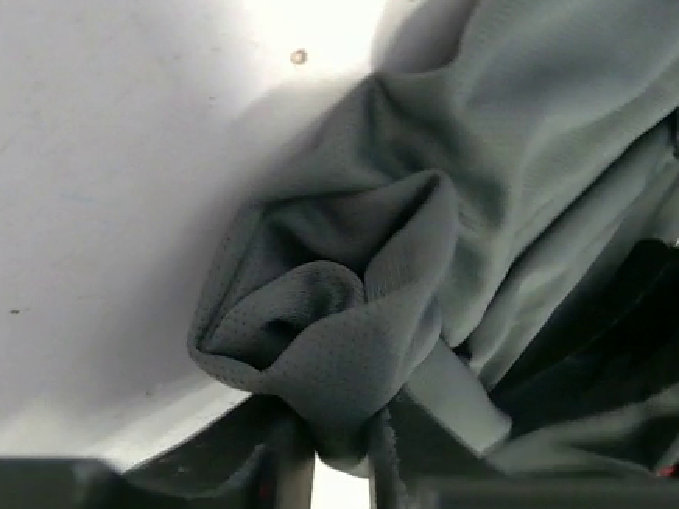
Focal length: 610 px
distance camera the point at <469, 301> Its depth is about 16.3 centimeters.
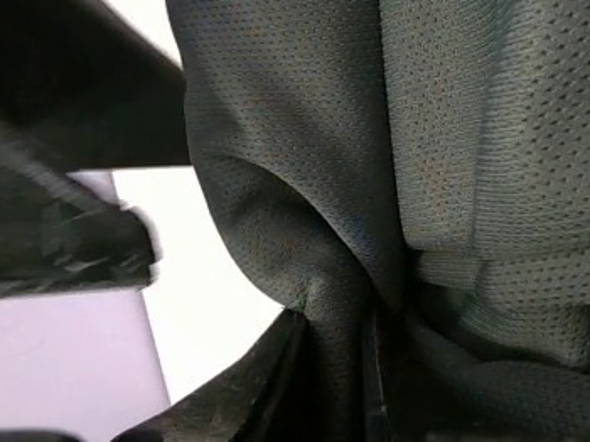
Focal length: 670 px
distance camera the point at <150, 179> Its depth is about 41.2 centimeters.
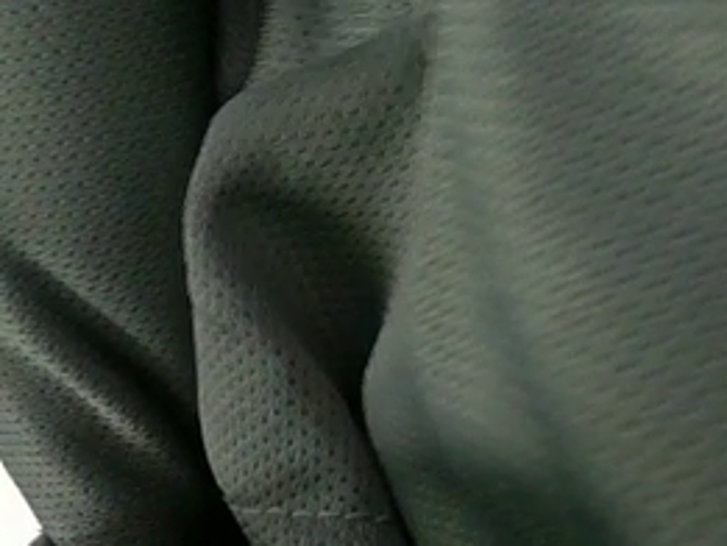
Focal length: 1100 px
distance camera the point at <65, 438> Its depth is about 11.6 centimeters.
